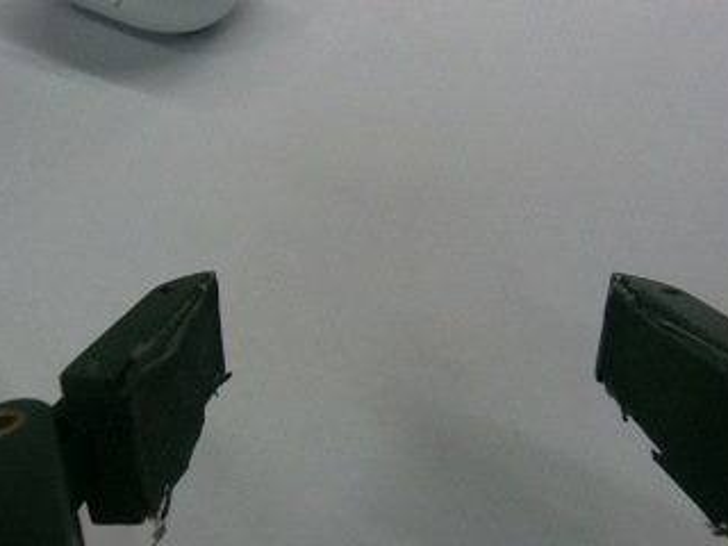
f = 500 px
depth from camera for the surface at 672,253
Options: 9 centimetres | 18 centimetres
18 centimetres
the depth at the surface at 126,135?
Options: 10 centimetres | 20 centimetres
20 centimetres
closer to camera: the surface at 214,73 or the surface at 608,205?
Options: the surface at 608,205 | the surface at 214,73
the surface at 608,205
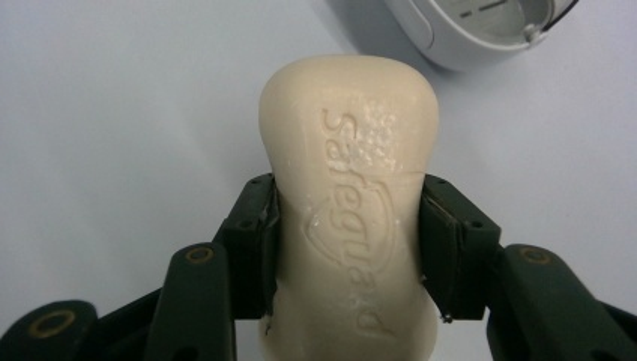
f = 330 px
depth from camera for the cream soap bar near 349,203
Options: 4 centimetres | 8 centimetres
8 centimetres
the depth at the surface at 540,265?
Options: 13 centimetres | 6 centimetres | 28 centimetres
6 centimetres
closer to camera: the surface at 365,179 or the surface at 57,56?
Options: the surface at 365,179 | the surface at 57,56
the surface at 365,179
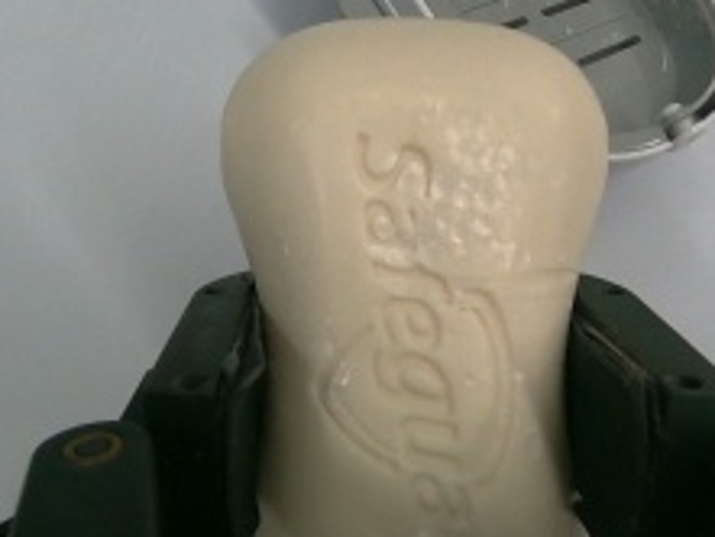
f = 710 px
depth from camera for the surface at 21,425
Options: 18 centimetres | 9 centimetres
18 centimetres
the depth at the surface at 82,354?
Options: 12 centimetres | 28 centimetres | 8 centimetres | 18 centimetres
18 centimetres
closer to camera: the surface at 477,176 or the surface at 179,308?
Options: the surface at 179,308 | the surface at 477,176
the surface at 477,176
